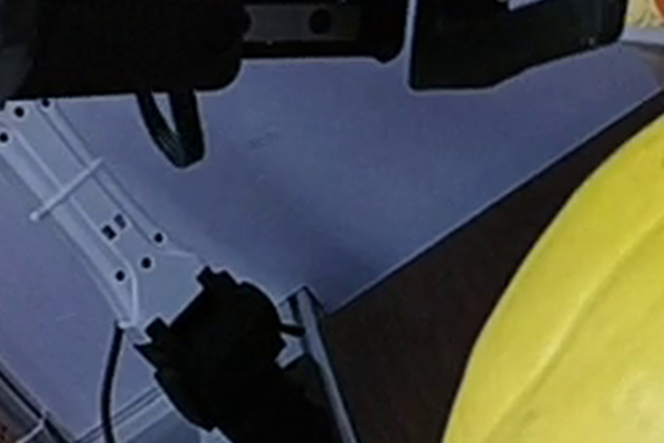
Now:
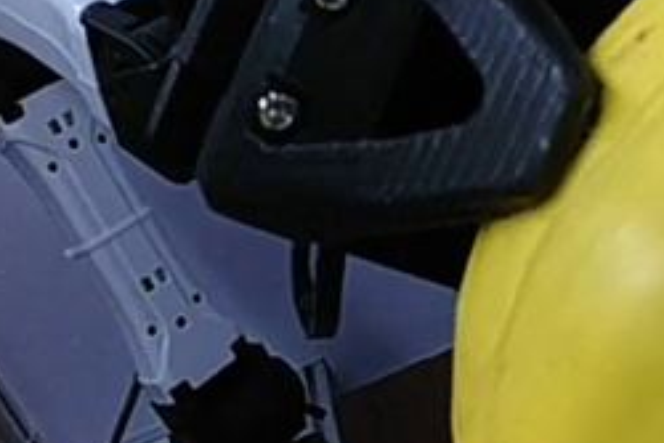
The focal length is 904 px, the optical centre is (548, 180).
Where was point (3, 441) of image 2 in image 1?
[19, 425]
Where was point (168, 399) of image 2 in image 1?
[146, 338]
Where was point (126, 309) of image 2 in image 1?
[93, 259]
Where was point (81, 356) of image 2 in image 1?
[75, 327]
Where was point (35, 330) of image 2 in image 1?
[28, 311]
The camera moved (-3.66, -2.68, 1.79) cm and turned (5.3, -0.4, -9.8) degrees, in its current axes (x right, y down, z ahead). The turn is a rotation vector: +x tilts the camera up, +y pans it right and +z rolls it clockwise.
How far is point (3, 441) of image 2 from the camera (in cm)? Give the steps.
Match in image 1: (19, 425)
Lens distortion: too large to triangulate
Depth ≈ 68.3 cm
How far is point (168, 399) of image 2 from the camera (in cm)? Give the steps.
Match in image 1: (146, 338)
Lens distortion: too large to triangulate
Depth ≈ 47.8 cm
